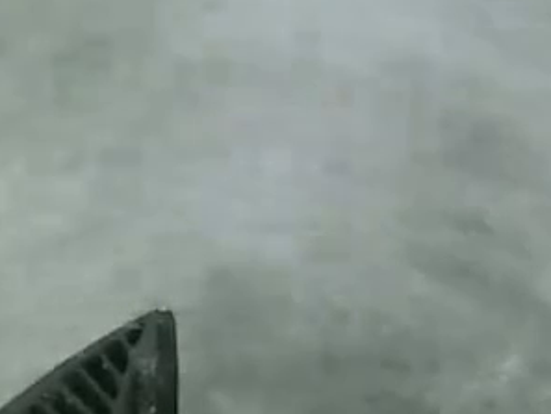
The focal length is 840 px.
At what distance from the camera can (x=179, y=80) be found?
166mm

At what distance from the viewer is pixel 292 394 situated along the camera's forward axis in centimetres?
15.9

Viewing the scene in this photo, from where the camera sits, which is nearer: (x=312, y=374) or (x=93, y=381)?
(x=93, y=381)

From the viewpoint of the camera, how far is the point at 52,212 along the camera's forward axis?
156mm

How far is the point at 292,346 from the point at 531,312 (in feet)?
0.163

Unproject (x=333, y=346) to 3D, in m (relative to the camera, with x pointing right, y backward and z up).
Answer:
(0.011, -0.162, -0.027)

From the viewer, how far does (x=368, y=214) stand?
0.169m

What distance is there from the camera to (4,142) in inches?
6.19

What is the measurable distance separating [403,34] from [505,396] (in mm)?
76

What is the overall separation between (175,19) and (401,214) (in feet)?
0.197

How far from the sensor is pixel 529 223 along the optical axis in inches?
6.94

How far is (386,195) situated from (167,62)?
2.02 inches

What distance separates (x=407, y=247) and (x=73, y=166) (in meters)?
0.067

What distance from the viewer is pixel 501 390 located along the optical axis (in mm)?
168

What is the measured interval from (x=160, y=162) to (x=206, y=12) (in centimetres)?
3.3

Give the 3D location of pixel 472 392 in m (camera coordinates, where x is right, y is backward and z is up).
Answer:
(0.038, -0.166, -0.036)

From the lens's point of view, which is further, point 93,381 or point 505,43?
point 505,43

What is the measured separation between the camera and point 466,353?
0.168 m

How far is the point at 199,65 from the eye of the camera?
16.8cm

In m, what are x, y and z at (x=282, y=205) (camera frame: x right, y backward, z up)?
(0.001, -0.165, 0.000)
